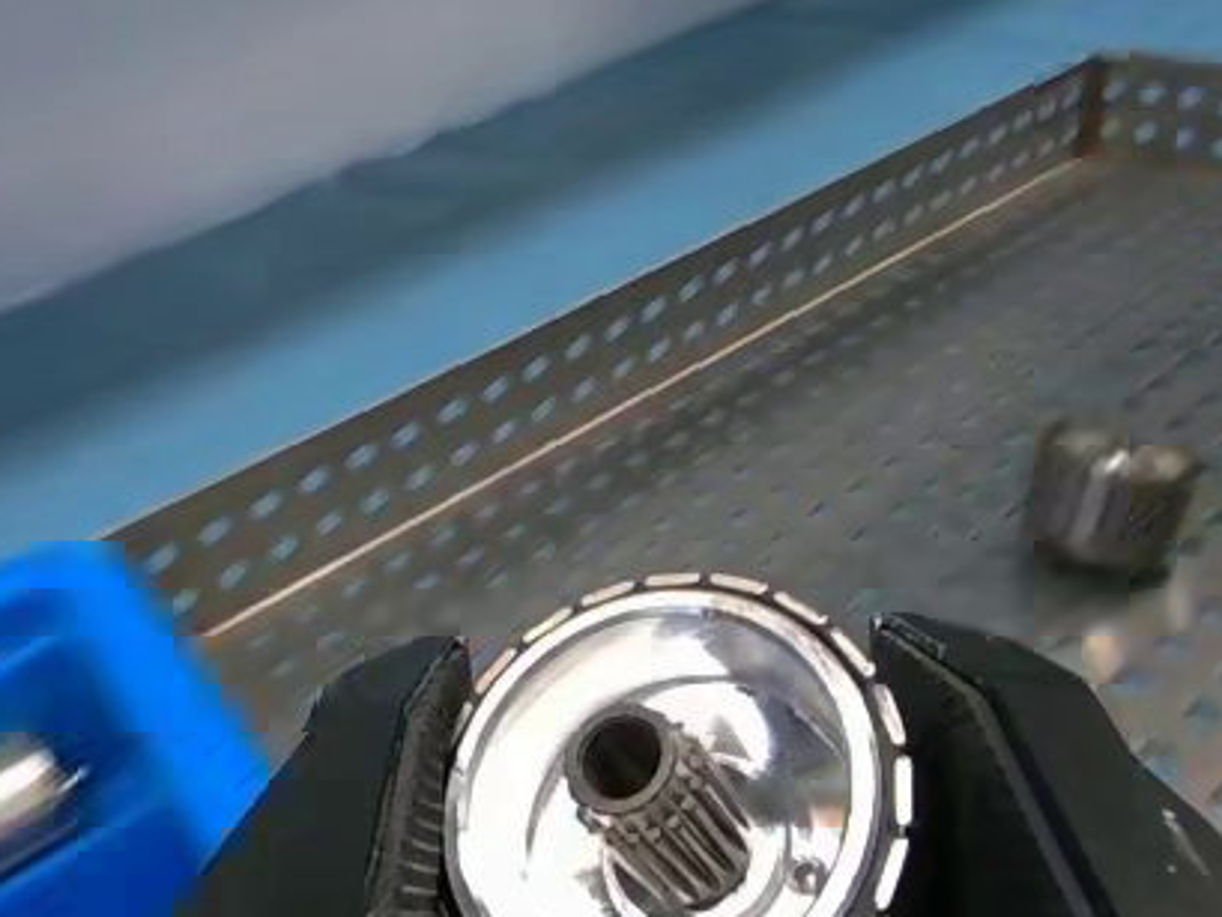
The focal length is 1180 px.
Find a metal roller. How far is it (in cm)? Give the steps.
Pixel: (1109, 500)
Edge pixels: (1032, 482), (1182, 521)
Size in the image = √((1182 - 1032)² + (521 - 482)²) = 155 px
True size ≈ 3.5 cm
Depth = focal length · true size / size in the image = 1180 · 3.5 / 155 = 26.6 cm
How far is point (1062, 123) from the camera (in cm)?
46.5
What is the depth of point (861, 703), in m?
0.087
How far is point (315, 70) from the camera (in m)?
0.593
